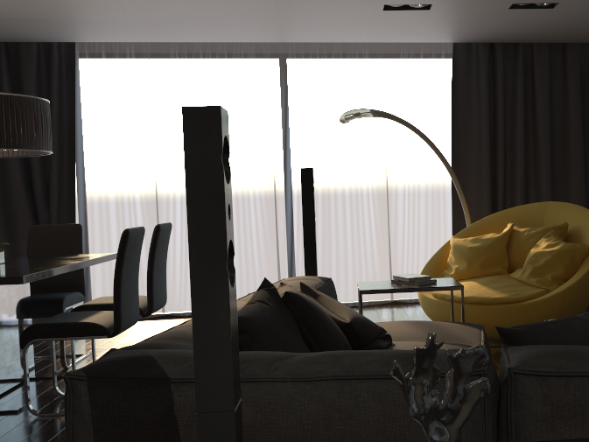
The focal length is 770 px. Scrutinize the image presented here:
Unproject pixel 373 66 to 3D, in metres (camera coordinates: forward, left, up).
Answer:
(7.55, -0.78, 1.51)

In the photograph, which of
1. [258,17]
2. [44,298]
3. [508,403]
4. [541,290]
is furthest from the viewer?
[258,17]

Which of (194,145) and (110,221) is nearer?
(194,145)

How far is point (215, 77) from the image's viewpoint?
754cm

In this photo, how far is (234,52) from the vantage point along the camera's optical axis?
7.49 meters

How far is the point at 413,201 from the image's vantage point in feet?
24.9

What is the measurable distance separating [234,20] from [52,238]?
84.1 inches

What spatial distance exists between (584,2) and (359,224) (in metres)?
3.03

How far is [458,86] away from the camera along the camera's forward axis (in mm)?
7242

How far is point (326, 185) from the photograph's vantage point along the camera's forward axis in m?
7.56

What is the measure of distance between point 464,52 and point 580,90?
121cm

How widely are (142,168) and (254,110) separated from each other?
46.1 inches

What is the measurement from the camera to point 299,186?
7579 mm

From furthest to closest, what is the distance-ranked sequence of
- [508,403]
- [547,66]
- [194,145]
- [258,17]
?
[547,66]
[258,17]
[508,403]
[194,145]

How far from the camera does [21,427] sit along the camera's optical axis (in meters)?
4.07

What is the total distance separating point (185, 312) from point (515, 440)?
6.01 m

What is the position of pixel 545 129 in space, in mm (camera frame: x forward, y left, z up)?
(7205, -2420, 886)

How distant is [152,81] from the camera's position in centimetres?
748

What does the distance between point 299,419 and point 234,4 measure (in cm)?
438

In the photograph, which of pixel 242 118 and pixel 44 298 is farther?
pixel 242 118

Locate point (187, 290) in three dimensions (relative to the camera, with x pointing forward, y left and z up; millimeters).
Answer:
(7535, 995, -657)

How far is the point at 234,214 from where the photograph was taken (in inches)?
297

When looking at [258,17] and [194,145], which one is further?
[258,17]
